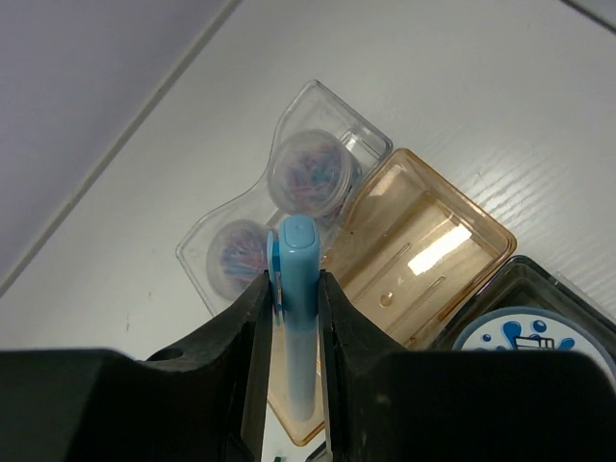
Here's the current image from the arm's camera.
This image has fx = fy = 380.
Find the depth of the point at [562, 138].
About 0.227m from the camera.
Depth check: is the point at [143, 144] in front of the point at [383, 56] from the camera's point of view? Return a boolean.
false
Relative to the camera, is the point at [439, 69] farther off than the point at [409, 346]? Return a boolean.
true
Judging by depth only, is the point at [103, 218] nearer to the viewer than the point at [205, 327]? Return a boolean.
false
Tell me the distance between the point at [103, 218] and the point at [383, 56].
Looks like 0.357m.
